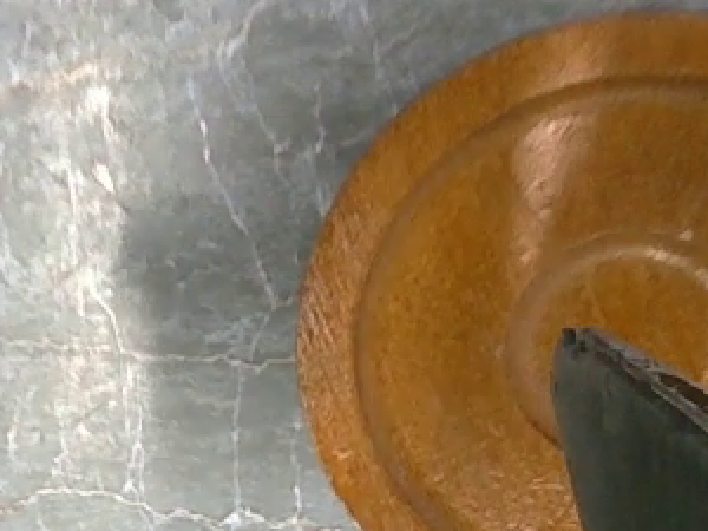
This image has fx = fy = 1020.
Prompt: closer to camera: the point at x=654, y=402 or the point at x=279, y=128?
Response: the point at x=654, y=402

Prompt: So how far is the point at x=62, y=428 from the point at x=654, y=402 in centimetres? Round it.
Response: 12 cm

Prompt: So how far is the point at x=29, y=168 from the point at x=449, y=364 in centimetres? Round it.
Response: 8 cm

Prompt: is the point at x=449, y=364 closer than 13 cm to the camera
(Y/N)
Response: N

Prompt: How far is the point at x=29, y=168 from where the picture was taken in centimetres? Round it.
Response: 18 cm

